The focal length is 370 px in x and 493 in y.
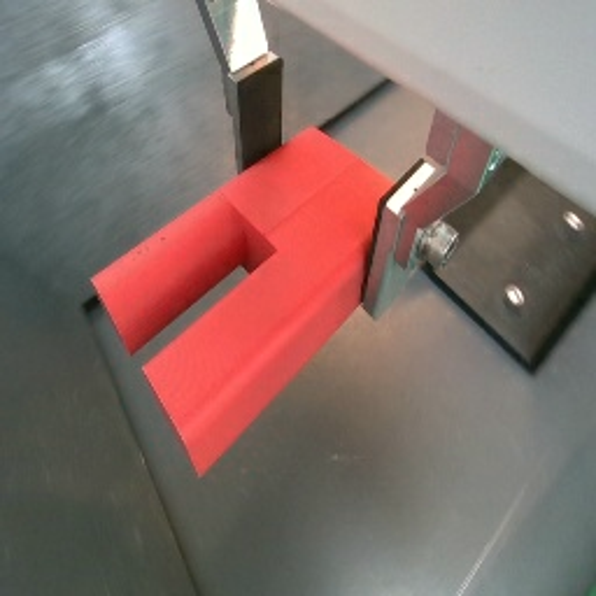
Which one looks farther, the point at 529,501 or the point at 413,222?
the point at 529,501

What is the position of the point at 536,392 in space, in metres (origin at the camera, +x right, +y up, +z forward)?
(0.148, -0.041, 0.217)

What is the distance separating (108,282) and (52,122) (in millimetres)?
181

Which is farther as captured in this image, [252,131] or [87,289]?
[87,289]

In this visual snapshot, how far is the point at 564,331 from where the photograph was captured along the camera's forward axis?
0.232 meters

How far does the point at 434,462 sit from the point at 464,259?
113 mm

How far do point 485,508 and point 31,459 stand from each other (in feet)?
0.740

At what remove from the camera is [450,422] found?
8.36 inches

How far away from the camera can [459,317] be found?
244mm

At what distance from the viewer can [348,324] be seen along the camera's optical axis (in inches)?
9.72

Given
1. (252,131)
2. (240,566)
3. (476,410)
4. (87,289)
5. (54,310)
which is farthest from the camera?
(87,289)

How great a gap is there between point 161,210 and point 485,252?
24.0cm

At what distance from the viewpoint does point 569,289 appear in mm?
239

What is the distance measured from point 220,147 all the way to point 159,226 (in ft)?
0.226

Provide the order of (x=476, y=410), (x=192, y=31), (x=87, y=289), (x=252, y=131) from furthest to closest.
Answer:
(x=192, y=31) > (x=87, y=289) > (x=476, y=410) > (x=252, y=131)

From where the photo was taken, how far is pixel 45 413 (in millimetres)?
186

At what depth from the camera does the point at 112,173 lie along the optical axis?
0.866 ft

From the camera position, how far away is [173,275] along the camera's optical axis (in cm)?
13.6

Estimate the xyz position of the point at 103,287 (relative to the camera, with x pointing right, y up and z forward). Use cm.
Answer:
(-6.5, 0.3, 12.5)

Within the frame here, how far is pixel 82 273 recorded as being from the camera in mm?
257

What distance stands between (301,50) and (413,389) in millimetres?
241

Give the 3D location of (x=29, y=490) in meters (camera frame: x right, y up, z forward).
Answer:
(-0.115, -0.062, 0.158)

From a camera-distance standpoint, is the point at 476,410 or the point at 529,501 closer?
the point at 529,501
